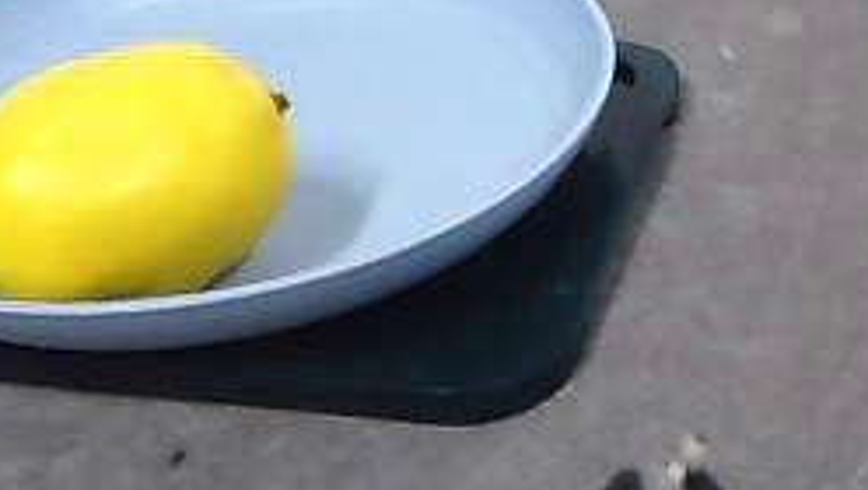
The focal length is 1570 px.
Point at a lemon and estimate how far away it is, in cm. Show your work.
Position in the image: (124, 173)
Endpoints: (103, 54), (103, 295)
Span in the image = 295 - 54 = 241 px
Actual span ≈ 5.4 cm
Distance from the camera = focal length * actual span / span in the image = 1570 * 5.4 / 241 = 35.2 cm
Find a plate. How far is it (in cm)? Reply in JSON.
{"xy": [442, 61], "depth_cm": 44.0}
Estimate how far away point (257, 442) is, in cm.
33.2
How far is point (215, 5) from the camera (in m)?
0.47
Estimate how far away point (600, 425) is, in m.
0.33
